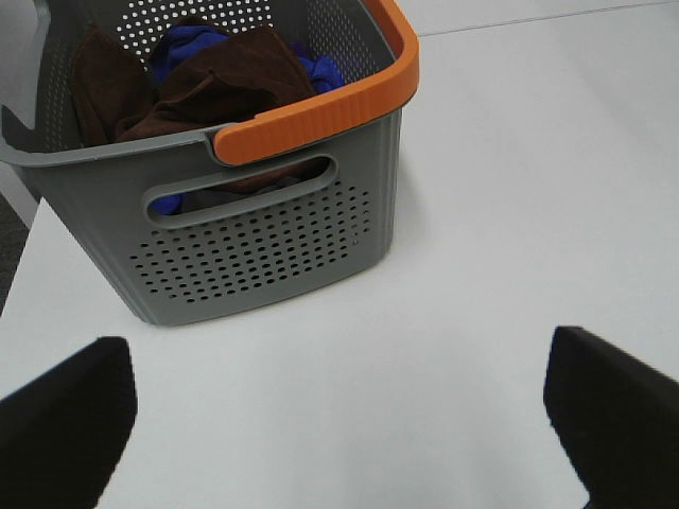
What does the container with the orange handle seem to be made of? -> It seems to be made of plastic.
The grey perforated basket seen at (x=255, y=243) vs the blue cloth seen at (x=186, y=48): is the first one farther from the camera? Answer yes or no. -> No
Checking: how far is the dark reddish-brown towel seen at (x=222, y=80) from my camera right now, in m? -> Approximately 0.455m.
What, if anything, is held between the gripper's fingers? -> Nothing
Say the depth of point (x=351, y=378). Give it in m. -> Around 0.384m.
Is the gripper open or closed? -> Open
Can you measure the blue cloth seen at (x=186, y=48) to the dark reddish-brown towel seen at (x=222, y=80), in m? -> I get 0.161m.
